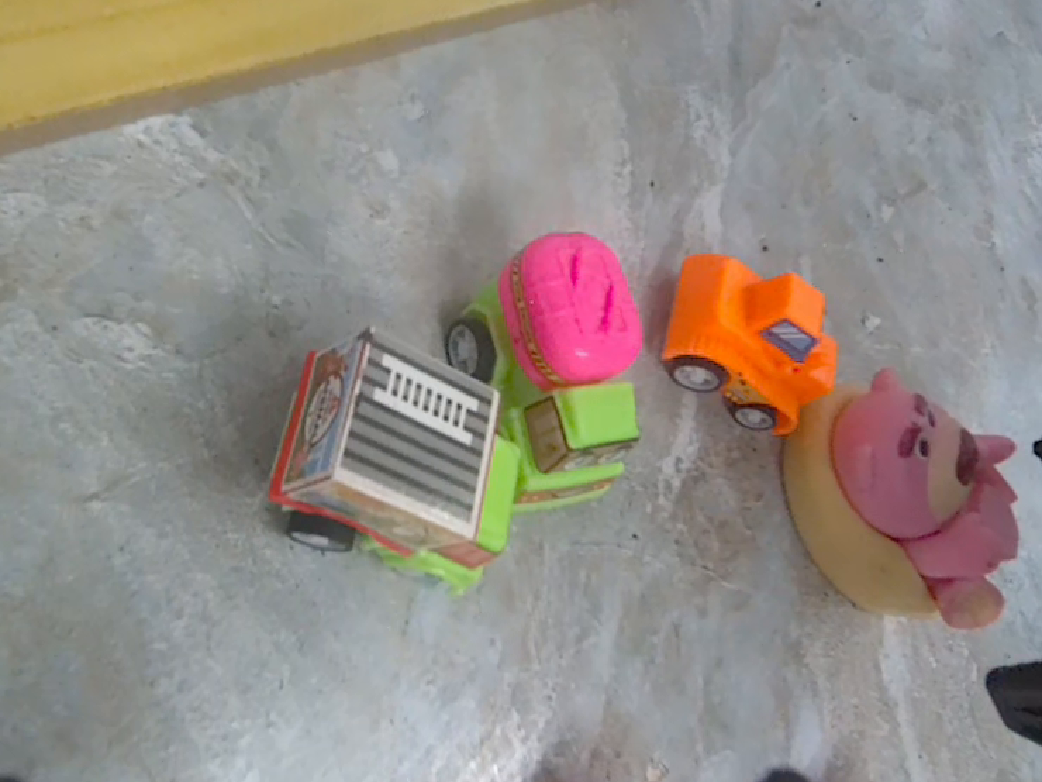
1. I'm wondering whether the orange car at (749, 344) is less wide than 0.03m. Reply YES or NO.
NO
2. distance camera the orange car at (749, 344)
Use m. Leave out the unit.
0.231
